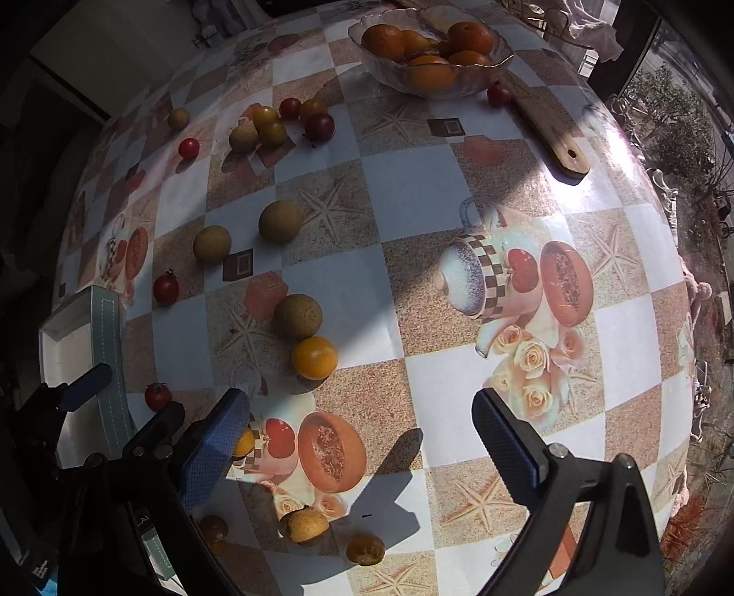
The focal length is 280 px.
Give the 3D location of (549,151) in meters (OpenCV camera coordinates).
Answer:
(0.138, -0.117, 0.145)

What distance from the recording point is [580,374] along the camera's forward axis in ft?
0.426

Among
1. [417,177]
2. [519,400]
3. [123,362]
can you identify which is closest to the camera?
[519,400]

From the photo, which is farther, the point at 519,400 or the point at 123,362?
the point at 123,362

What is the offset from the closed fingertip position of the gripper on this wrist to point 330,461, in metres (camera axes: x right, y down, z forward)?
(-0.019, 0.051, 0.021)

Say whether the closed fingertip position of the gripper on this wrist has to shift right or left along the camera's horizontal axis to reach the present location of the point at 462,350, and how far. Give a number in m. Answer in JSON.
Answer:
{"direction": "right", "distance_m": 0.054}

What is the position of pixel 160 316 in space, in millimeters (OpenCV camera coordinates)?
(-159, 3, 185)

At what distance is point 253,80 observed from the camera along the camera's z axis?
208 millimetres

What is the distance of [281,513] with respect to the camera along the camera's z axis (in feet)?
0.492

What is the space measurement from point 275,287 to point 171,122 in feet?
0.806

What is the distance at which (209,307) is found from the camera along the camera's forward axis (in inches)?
6.95

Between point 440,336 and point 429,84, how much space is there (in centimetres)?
17.1

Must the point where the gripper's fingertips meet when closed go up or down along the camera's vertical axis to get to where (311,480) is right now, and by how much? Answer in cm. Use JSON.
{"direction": "down", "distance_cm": 6.7}

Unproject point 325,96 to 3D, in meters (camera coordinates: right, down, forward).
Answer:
(-0.029, -0.184, 0.186)

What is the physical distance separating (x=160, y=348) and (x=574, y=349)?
29.0 centimetres

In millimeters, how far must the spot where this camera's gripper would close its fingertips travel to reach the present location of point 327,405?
36

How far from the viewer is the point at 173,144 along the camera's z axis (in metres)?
0.217

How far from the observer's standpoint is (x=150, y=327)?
18.7 cm

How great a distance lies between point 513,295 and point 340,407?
0.117 metres

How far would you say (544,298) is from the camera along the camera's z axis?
14.0 centimetres

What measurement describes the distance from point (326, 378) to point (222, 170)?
0.611 ft

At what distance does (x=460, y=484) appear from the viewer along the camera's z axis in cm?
13.5

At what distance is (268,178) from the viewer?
0.182 meters

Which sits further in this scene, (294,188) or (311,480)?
(294,188)

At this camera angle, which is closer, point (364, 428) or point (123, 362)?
point (364, 428)

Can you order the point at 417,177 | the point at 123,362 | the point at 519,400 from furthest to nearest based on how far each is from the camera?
the point at 123,362, the point at 417,177, the point at 519,400

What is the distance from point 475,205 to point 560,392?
125 millimetres
